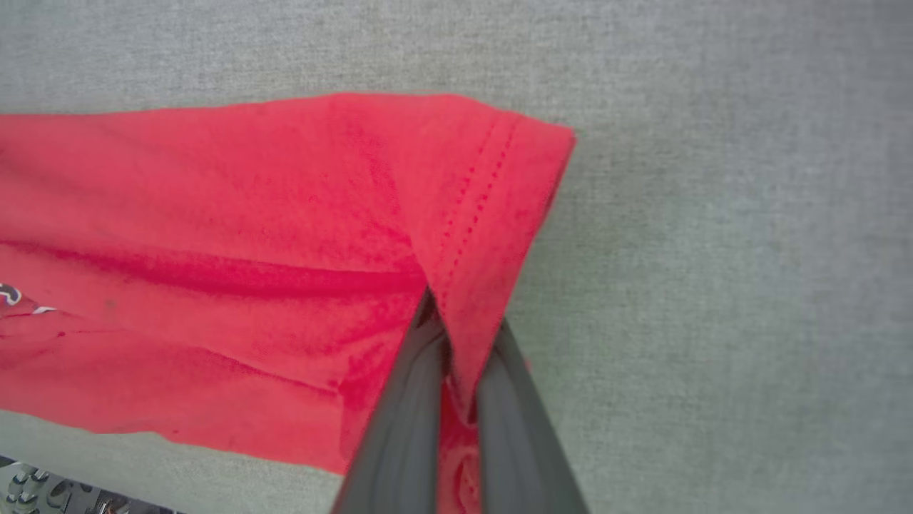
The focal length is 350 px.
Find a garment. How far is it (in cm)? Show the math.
Location: (232, 236)
Edges: (286, 101), (286, 460)
Apparent span = 460 - 101 = 359 px
Actual span ≈ 14.6 cm
Distance from the camera = focal length × actual span / apparent span = 350 × 14.6 / 359 = 14.2 cm
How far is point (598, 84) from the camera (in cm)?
11.6
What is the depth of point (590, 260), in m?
0.120
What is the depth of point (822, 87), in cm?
10.8
